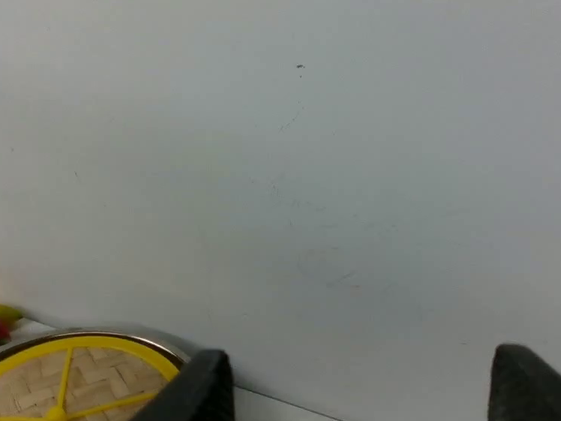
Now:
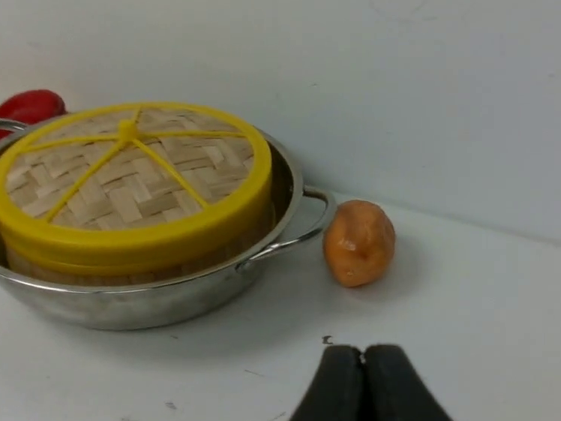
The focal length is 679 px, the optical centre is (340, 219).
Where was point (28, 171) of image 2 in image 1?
out of view
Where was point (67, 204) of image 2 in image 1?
out of view
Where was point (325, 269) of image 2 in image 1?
out of view
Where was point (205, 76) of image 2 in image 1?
[137, 292]
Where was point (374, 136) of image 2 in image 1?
[300, 361]
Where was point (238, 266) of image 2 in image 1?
out of view
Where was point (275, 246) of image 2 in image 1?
out of view
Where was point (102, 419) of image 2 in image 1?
out of view
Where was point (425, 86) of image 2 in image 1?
[346, 335]
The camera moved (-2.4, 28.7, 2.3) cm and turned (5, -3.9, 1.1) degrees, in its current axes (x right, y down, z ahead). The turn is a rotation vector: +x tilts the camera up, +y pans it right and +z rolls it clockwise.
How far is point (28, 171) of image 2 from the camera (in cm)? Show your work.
Same point in image 1: out of view, so can't triangulate
Depth by eye ~ 52.7 cm
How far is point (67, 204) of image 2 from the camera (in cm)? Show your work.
Same point in image 1: out of view, so can't triangulate
Depth by eye ~ 49.1 cm
